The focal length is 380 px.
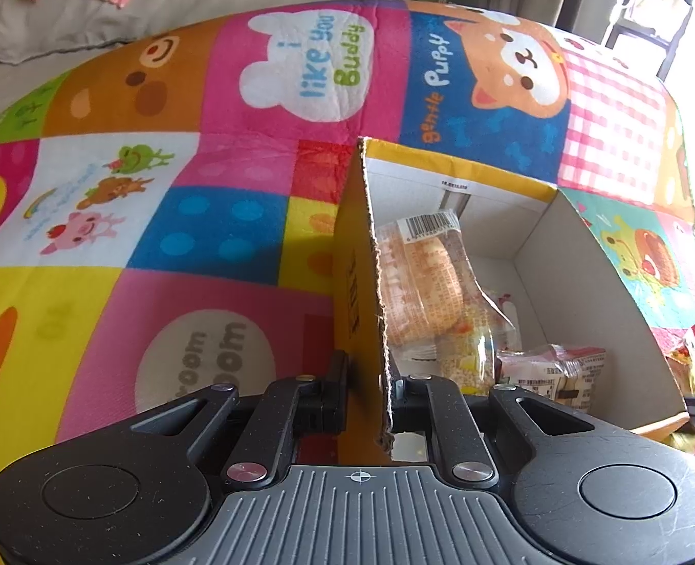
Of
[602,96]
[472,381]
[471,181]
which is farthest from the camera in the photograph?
[602,96]

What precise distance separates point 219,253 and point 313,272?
2.43 inches

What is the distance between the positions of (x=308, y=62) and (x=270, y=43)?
0.045 m

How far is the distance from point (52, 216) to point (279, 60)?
0.254 m

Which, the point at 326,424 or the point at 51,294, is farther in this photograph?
the point at 51,294

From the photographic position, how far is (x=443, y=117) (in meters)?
0.362

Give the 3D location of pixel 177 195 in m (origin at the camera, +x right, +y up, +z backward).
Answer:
(-0.131, 0.066, -0.272)

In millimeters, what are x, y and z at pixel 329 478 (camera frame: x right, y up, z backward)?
(-3, -33, -60)

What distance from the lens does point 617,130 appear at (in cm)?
38.0

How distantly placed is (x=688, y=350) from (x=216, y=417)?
0.400 meters

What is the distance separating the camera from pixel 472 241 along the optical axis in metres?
0.283

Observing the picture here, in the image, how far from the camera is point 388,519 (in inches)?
1.97

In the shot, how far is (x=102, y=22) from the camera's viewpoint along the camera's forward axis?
687mm

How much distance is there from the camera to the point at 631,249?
1.208 ft

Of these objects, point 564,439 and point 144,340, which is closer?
point 564,439

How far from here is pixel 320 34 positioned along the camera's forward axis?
33.0cm

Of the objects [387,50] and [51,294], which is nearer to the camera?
[51,294]

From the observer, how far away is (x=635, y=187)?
0.414m

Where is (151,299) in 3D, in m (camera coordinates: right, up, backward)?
(-0.112, -0.010, -0.200)

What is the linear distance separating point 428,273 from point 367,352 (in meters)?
0.092

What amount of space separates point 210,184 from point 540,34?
43.7 centimetres

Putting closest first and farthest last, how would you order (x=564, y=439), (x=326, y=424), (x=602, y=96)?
(x=564, y=439)
(x=326, y=424)
(x=602, y=96)

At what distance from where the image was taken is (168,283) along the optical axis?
0.692 feet
